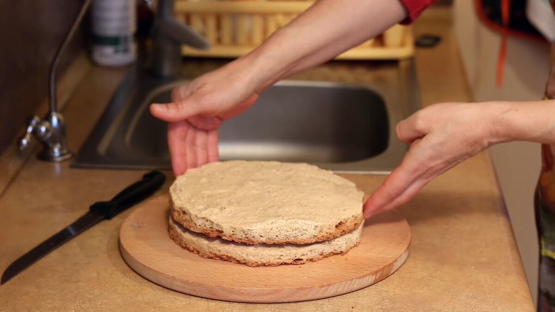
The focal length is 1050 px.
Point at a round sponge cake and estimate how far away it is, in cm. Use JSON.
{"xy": [266, 202], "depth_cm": 109.6}
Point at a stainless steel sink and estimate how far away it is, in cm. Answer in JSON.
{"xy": [269, 124], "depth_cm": 167.5}
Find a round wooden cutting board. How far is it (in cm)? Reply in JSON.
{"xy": [259, 279], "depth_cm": 103.2}
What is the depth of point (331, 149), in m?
1.662
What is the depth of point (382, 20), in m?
1.242
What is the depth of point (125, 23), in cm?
166.3
